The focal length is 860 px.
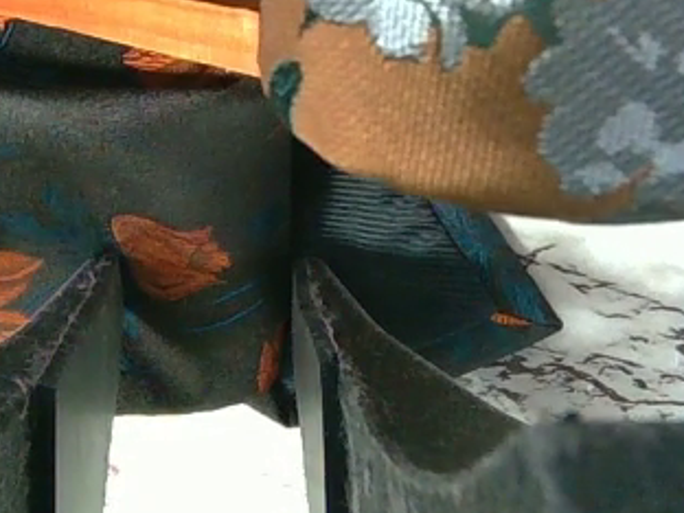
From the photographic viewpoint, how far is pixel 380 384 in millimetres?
92

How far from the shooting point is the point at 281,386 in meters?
0.160

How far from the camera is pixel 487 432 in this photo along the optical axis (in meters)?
0.077

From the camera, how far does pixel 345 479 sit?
0.246ft

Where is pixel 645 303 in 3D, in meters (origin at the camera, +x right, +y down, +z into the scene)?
(0.043, 0.006, 0.130)

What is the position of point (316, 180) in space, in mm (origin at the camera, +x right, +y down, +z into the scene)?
(-4, -13, 143)

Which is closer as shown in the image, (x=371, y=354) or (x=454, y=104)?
(x=454, y=104)

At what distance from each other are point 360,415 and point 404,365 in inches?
0.67

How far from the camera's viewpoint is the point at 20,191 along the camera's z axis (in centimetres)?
12.5

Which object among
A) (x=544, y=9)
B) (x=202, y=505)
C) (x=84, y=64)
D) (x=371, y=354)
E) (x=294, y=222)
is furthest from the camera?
(x=202, y=505)

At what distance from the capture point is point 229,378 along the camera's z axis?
0.151 m

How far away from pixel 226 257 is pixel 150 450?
3.11 inches

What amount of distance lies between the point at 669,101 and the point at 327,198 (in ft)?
0.324

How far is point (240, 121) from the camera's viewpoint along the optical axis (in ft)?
0.401

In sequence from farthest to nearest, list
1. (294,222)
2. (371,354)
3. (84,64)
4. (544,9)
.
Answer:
1. (294,222)
2. (84,64)
3. (371,354)
4. (544,9)

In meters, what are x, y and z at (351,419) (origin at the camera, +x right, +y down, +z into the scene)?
(0.001, 0.015, 0.083)

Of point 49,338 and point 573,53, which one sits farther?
point 49,338

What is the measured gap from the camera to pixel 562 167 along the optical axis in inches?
1.92

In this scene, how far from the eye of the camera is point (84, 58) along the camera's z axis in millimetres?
127

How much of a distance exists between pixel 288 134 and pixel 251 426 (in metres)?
0.072

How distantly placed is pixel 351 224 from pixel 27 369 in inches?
2.54

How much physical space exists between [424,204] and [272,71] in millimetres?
77

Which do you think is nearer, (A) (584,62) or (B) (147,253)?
(A) (584,62)
